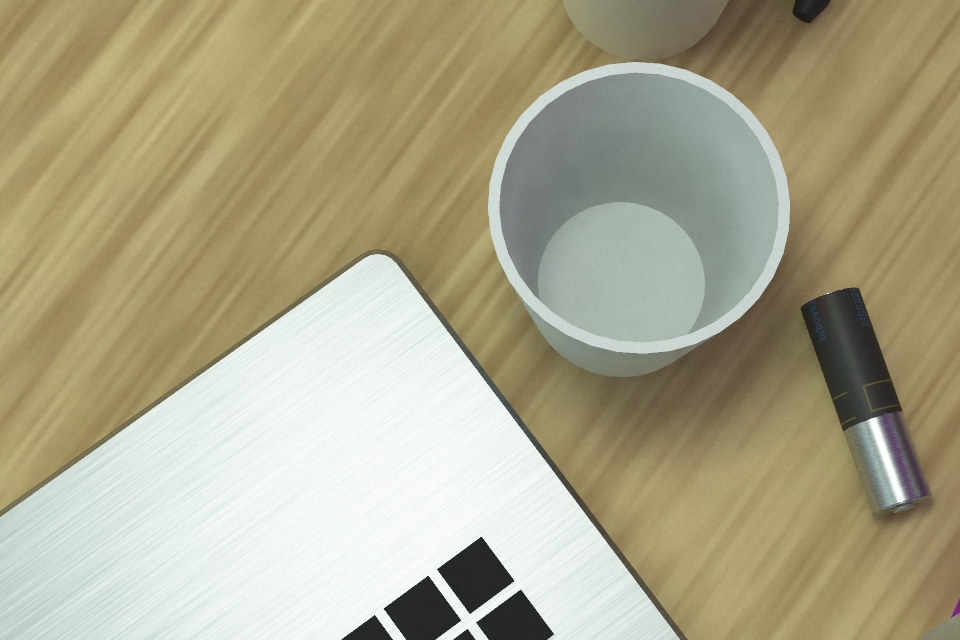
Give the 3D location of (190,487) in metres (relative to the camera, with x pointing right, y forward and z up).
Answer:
(-0.084, 0.712, -0.049)

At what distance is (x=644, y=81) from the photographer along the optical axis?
0.662 m

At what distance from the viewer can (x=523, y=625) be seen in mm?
702

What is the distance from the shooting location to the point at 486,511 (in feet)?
2.331

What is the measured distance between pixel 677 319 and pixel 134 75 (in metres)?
0.182

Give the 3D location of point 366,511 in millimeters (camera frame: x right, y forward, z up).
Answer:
(-33, 710, -55)

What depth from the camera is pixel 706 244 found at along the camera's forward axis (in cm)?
72.6

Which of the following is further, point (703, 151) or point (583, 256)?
point (583, 256)

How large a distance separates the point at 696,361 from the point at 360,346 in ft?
0.330

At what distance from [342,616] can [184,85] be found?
17.2 centimetres

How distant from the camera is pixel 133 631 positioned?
2.306 ft

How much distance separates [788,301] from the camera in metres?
0.736

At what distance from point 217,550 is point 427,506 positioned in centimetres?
6.2

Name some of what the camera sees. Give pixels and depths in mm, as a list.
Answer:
- battery (866, 401): 711 mm

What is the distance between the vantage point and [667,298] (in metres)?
0.733

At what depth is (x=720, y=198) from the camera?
699 mm

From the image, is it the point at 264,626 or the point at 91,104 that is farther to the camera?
the point at 91,104
